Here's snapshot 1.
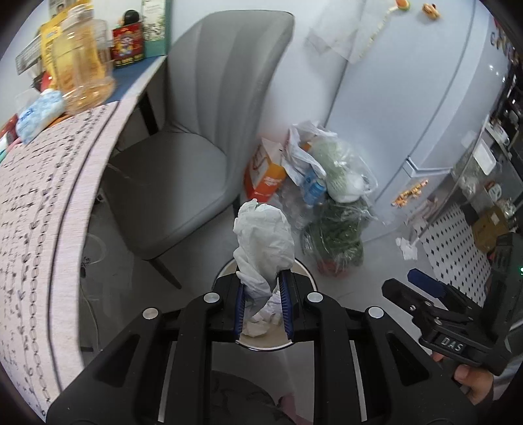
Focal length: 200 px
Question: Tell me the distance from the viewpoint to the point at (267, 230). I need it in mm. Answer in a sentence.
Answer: I'd estimate 106 millimetres.

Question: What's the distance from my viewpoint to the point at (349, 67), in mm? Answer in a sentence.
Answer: Its depth is about 650 millimetres.

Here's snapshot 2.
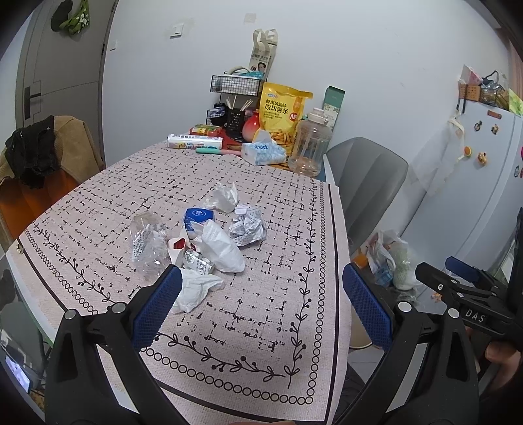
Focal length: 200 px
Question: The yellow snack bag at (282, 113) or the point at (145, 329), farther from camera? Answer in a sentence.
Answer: My answer is the yellow snack bag at (282, 113).

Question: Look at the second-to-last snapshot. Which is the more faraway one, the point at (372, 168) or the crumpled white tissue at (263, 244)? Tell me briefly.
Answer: Looks like the point at (372, 168).

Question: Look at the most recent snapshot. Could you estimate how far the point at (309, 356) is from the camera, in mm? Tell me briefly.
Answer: Depth: 204 millimetres.

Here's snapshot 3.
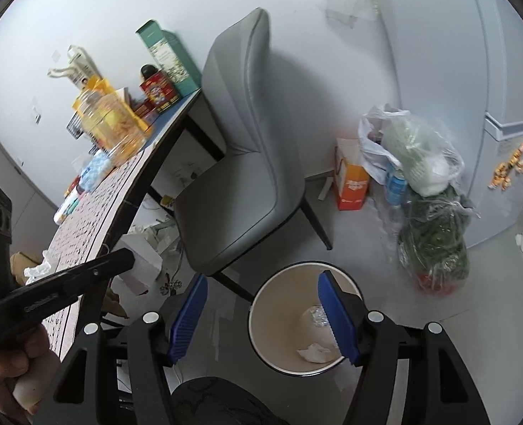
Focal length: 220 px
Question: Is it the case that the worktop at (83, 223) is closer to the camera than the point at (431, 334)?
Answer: no

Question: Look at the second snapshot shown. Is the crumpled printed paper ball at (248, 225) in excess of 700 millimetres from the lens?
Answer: no

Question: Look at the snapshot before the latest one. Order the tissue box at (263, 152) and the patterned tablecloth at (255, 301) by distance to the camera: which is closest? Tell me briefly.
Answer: Closer: the patterned tablecloth

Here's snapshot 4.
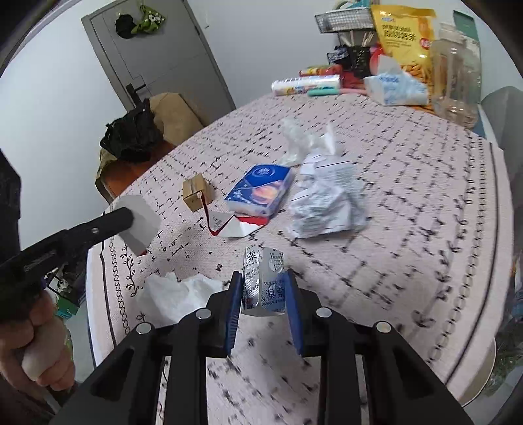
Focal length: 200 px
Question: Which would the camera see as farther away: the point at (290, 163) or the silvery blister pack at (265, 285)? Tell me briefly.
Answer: The point at (290, 163), I'd say.

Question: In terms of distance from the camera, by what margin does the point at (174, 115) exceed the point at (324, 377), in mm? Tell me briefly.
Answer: Close to 574 millimetres.

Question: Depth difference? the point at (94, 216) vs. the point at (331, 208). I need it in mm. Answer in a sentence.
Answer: The point at (94, 216) sits 1138 millimetres further back.

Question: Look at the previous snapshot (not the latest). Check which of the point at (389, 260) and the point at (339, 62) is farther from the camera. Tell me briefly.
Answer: Looks like the point at (389, 260).

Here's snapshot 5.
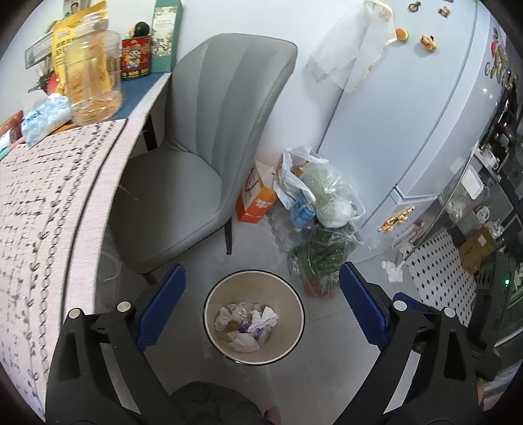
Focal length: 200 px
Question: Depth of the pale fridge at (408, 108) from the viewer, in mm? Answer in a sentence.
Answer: That's 478 millimetres.

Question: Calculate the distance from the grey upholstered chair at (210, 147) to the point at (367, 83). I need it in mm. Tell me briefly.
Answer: 680 millimetres or so.

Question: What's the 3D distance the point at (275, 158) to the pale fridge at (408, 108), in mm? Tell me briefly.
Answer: Roughly 717 millimetres in a straight line.

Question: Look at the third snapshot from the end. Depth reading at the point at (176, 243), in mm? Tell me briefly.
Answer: Approximately 1331 millimetres.

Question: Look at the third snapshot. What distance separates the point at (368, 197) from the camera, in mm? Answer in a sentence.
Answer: The depth is 968 millimetres.

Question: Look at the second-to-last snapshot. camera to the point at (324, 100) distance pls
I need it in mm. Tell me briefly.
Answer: 395 millimetres, roughly.

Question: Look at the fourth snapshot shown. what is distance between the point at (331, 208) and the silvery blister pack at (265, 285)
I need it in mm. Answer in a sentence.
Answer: I get 73 millimetres.

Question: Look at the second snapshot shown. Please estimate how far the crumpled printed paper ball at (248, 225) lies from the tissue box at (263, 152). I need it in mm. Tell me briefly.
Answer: Roughly 375 millimetres in a straight line.

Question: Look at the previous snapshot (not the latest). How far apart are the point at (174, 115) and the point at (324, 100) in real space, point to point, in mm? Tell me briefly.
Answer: ~536 millimetres

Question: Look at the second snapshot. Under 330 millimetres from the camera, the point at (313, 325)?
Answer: yes

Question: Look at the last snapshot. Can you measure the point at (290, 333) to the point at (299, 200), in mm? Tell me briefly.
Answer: Approximately 551 millimetres.

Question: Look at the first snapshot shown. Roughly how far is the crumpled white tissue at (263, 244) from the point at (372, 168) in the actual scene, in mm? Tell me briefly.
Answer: Looks like 785 millimetres.

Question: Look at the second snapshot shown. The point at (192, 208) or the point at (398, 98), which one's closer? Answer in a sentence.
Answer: It looks like the point at (192, 208) is nearer.

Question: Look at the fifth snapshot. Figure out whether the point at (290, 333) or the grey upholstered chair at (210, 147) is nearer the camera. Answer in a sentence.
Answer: It's the point at (290, 333).

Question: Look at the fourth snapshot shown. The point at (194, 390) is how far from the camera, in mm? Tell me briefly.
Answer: 40 millimetres.

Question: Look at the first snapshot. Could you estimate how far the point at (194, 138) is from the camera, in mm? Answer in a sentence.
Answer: The camera is 659 millimetres from the point at (194, 138).

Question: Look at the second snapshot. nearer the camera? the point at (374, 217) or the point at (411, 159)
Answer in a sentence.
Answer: The point at (374, 217) is nearer the lens.

